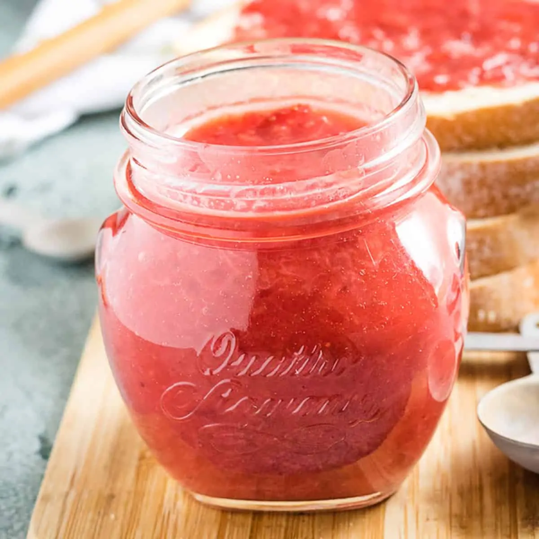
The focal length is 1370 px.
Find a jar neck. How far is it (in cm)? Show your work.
Position in the image: (280, 169)
Edges: (121, 161), (423, 128)
Span in pixels = √((423 − 121)² + (161 − 128)²) = 304 px
Actual span ≈ 6.5 cm
Distance = focal length × actual span ÷ span in pixels = 1370 × 6.5 ÷ 304 = 29.3 cm
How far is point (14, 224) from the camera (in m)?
0.451
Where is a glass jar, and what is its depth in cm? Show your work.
Position in the image: (284, 282)
Edges: (267, 42), (297, 508)
Span in pixels = √((297 − 267)² + (508 − 42)²) = 467 px
Actual span ≈ 10.0 cm
Distance = focal length × actual span ÷ span in pixels = 1370 × 10.0 ÷ 467 = 29.3 cm
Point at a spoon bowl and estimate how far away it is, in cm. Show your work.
Position in the image: (64, 239)
Edges: (22, 240), (96, 236)
Span in pixels = √((96 − 22)² + (240 − 236)²) = 74 px
Actual span ≈ 2.4 cm
Distance = focal length × actual span ÷ span in pixels = 1370 × 2.4 ÷ 74 = 44.4 cm
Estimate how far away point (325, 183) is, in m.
0.283
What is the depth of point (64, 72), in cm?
53.6
